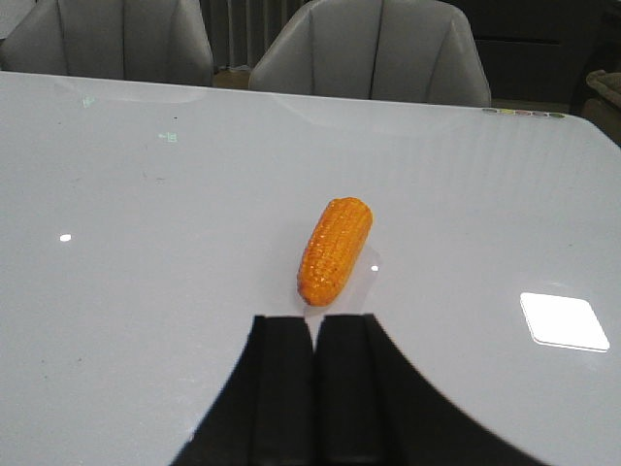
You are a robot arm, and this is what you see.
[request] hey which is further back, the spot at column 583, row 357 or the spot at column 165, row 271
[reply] The spot at column 165, row 271.
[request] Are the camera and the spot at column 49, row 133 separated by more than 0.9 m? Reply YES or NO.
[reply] NO.
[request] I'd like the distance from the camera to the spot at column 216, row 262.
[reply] Around 0.43 m.
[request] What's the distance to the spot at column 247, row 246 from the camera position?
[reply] Around 0.45 m.
